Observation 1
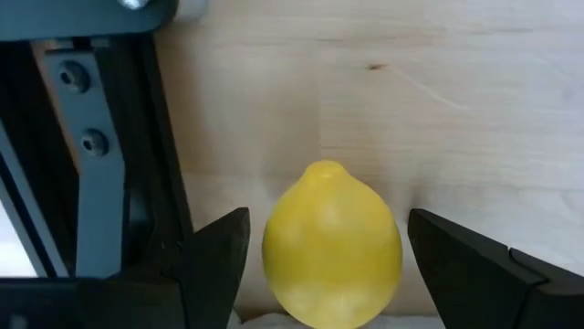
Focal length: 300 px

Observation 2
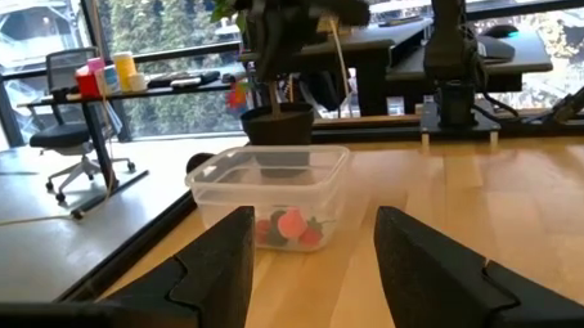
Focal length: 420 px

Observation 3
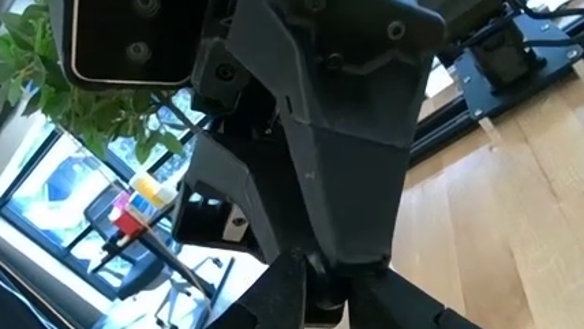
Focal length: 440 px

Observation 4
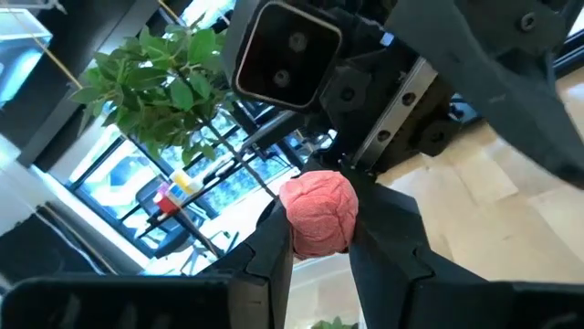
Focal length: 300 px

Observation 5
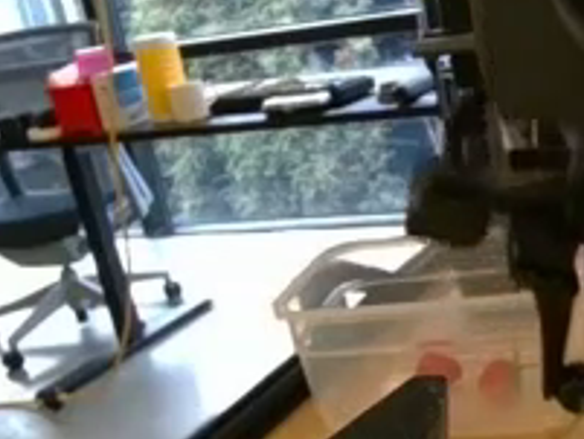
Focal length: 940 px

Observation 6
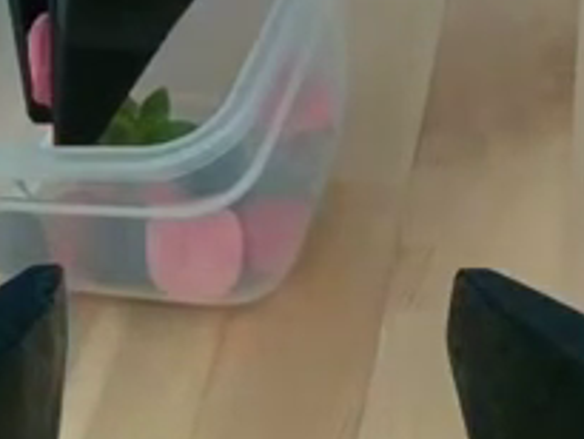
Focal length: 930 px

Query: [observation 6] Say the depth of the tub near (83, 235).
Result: The depth is 26.6 centimetres.
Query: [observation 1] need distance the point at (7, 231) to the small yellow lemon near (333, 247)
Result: I get 16.4 centimetres.
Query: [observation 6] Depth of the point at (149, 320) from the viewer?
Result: 29.9 centimetres, roughly.
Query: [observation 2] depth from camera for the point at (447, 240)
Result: The point at (447, 240) sits about 8.5 centimetres away.
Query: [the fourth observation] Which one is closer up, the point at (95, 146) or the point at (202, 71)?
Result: It's the point at (202, 71).
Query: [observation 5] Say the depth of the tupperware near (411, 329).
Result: The camera is 44.7 centimetres from the tupperware near (411, 329).
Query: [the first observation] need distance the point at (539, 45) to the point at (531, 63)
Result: Roughly 0.5 centimetres in a straight line.
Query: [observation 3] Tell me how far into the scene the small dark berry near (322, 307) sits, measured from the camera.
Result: Roughly 10.5 centimetres.
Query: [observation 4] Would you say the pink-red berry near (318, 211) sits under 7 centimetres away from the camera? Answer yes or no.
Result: no
